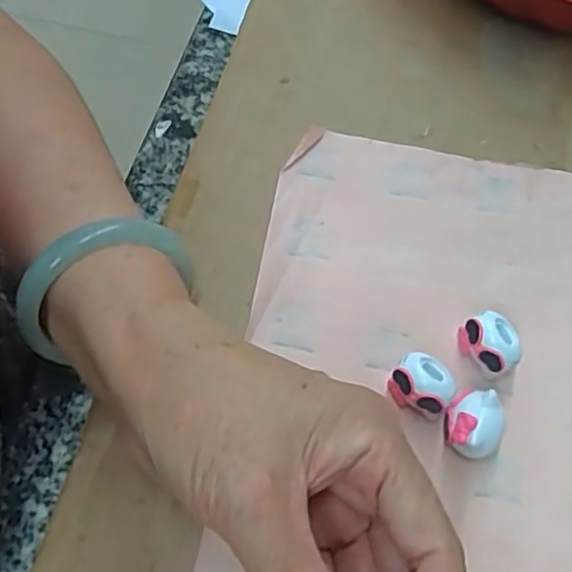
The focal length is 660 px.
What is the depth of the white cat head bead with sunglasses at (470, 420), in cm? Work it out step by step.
Opposite edges: (474, 390), (474, 459)
True size ≈ 2.8 cm
Size in the image = 459 - 390 = 69 px
Depth = focal length * true size / size in the image = 660 * 2.8 / 69 = 26.8 cm
